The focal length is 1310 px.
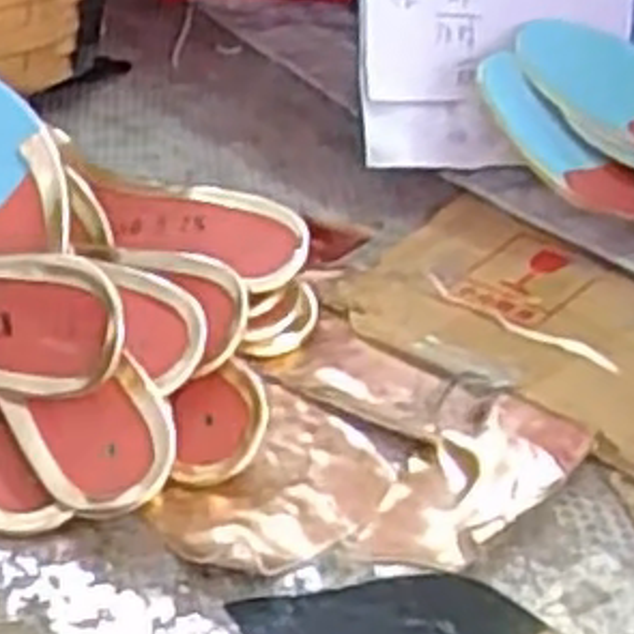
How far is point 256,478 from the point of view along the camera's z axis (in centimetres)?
47.4

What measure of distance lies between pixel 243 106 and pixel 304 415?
0.892ft

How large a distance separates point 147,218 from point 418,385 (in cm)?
13.8

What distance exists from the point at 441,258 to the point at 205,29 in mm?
289

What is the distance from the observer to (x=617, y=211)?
56.3cm

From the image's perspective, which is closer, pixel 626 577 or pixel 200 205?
pixel 626 577

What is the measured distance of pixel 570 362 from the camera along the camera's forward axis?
51.7 centimetres

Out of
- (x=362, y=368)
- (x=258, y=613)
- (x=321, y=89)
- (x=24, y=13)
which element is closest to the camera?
(x=258, y=613)

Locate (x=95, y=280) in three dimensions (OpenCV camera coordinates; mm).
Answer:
(-76, -12, 444)

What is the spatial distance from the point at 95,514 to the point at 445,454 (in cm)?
12.9

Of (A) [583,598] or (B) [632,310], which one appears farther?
(B) [632,310]

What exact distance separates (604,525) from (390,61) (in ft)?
0.81

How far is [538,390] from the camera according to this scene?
1.654 feet

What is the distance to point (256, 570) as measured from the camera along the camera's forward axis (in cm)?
43.9

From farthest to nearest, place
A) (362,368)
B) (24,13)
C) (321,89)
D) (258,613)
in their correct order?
(321,89) → (24,13) → (362,368) → (258,613)

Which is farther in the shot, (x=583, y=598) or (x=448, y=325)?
(x=448, y=325)

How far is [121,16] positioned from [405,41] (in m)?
0.28

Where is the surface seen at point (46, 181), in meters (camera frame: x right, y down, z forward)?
(-0.106, -0.053, 0.506)

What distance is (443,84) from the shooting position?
612 millimetres

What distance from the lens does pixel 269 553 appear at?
0.45 m

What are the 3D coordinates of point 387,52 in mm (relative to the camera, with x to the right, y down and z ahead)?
(33, -122, 605)

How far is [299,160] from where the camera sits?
673mm

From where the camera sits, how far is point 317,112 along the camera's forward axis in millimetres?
712
